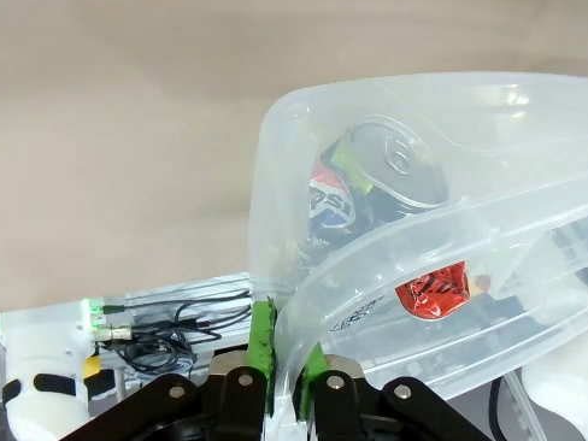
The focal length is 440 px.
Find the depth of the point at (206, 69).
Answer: Around 27.7 centimeters.
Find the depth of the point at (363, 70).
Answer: Around 31.8 centimeters.
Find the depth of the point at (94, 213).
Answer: Around 33.8 centimeters.
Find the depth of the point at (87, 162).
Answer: Around 29.8 centimeters.
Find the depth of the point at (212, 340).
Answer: Around 85.0 centimeters.
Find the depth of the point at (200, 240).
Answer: Around 40.5 centimeters.
